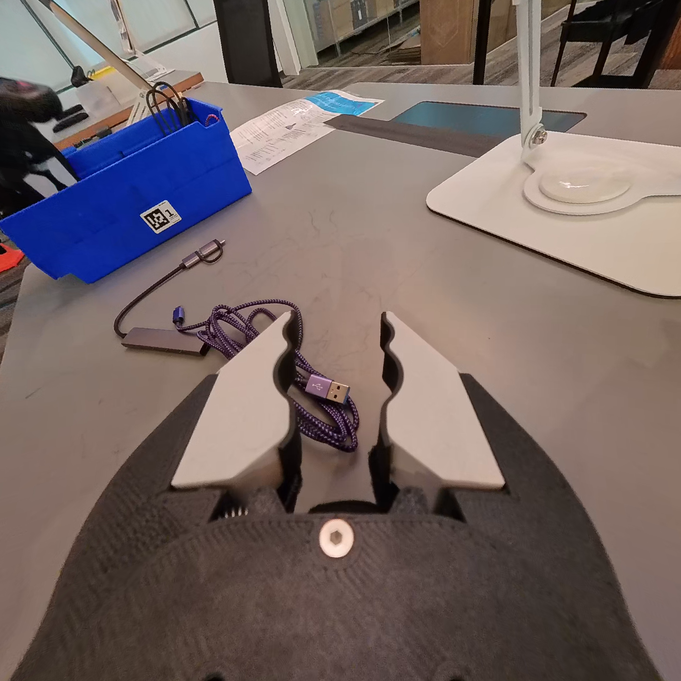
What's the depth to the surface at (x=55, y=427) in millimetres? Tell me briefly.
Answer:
Estimated at 251 mm.
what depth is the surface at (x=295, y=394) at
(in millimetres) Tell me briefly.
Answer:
Maybe 207 mm.
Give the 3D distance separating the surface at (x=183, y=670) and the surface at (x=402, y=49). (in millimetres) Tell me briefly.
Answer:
Straight line: 4309 mm.
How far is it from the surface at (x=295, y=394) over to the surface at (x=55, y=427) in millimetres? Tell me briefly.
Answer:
Somewhere around 225 mm.
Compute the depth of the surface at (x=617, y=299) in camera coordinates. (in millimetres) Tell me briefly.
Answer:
About 184 mm.
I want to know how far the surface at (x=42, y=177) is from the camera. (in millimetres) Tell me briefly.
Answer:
Roughly 363 mm.
